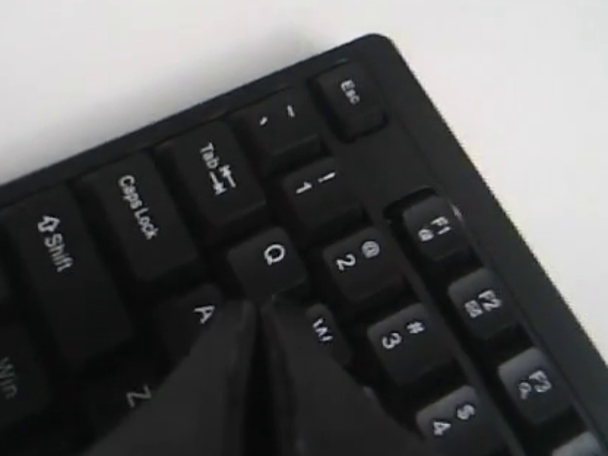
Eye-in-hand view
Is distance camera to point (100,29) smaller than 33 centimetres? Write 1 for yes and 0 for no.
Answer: 1
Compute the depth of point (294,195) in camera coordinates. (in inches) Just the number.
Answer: 6.4
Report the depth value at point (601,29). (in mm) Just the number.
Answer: 225
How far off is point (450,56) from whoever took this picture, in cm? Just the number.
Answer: 21.1
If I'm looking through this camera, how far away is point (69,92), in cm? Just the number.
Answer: 18.2
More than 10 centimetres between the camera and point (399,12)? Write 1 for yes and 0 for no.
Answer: 1
